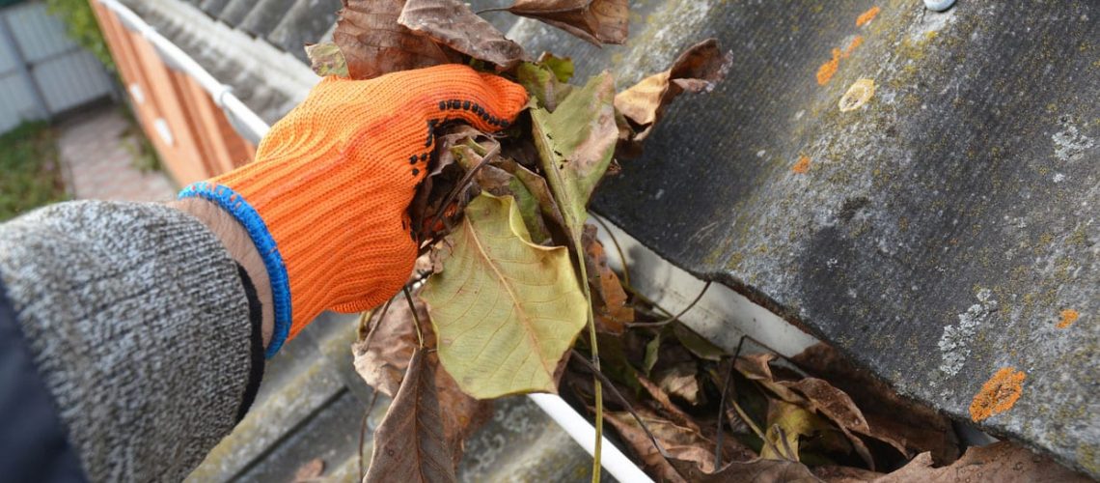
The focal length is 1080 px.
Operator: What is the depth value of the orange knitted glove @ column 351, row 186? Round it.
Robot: 60 centimeters
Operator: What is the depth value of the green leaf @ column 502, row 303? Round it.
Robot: 55 centimeters
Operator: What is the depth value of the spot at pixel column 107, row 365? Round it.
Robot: 44 centimeters
